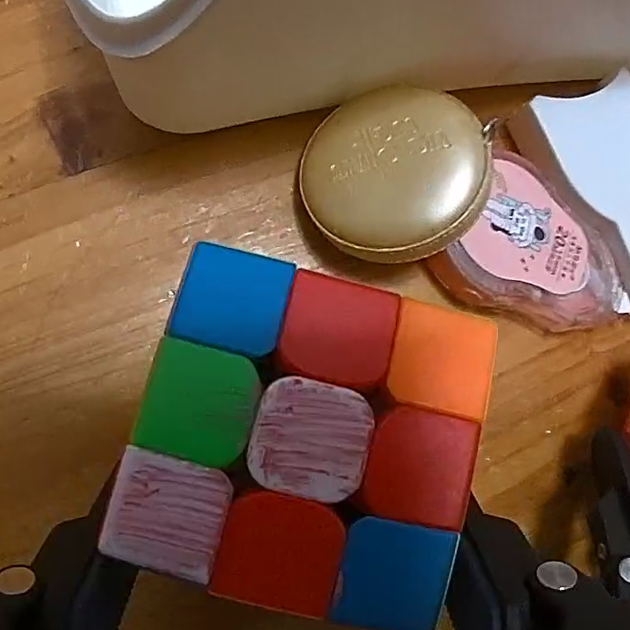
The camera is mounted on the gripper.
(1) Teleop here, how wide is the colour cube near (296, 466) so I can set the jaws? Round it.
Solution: approximately 0.05 m
